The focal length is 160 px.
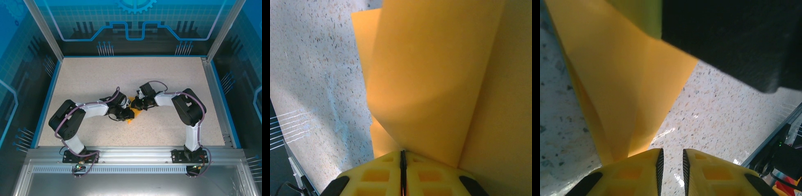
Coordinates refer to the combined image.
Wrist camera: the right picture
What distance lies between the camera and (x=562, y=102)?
0.221 ft

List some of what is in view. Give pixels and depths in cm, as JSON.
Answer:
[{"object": "paper", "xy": [622, 85], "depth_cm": 8.1}]

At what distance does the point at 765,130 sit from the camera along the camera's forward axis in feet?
0.99

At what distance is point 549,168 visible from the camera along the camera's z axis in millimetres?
74

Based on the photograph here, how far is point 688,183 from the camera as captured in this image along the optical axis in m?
0.07

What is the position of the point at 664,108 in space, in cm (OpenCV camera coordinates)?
(-0.5, 0.7, 10.7)

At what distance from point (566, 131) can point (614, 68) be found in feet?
0.12

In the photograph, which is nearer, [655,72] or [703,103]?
[655,72]

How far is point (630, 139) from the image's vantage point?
0.318 feet

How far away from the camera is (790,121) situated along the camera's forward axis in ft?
1.46

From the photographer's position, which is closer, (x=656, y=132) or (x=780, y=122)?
(x=656, y=132)

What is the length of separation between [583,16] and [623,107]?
0.04 m

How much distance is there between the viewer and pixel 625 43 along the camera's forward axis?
0.07 meters

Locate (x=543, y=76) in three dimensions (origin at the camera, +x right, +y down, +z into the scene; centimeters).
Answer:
(-4.9, -0.8, 6.0)

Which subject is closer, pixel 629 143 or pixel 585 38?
pixel 585 38

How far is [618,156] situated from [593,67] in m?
0.06

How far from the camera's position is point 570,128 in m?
0.07
